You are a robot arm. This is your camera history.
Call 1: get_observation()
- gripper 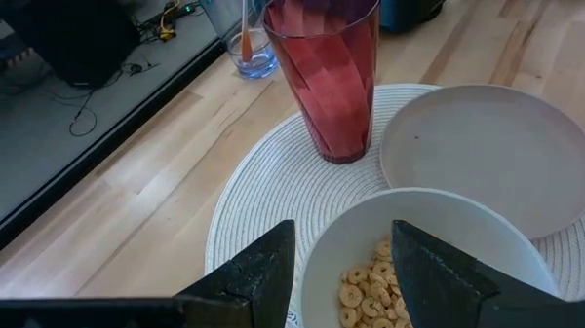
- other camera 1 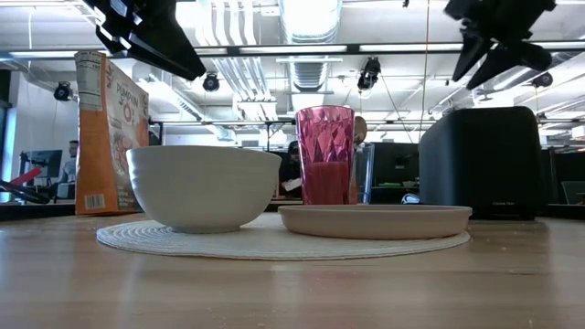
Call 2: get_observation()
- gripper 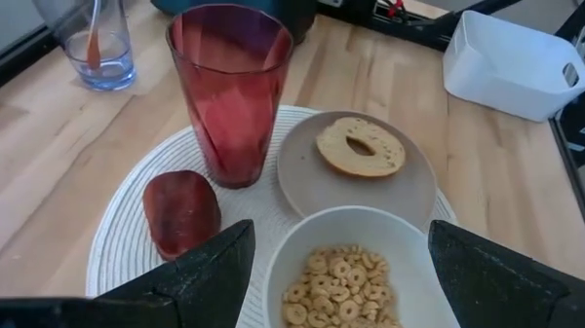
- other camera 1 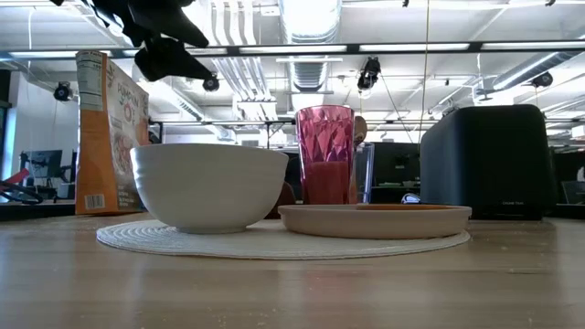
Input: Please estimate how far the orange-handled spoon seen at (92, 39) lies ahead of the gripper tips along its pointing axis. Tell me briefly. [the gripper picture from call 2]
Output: Looks like 0.270 metres.
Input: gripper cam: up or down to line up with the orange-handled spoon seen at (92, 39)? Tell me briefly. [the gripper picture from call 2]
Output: Shift up, then it points at the orange-handled spoon seen at (92, 39).
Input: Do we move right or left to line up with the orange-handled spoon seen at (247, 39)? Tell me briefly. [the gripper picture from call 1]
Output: Left, that's it.
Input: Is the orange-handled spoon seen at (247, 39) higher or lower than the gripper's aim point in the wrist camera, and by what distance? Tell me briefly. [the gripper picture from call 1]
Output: It's 0.086 metres up.
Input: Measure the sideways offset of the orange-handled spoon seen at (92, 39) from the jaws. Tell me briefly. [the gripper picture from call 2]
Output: 0.250 metres left, roughly.
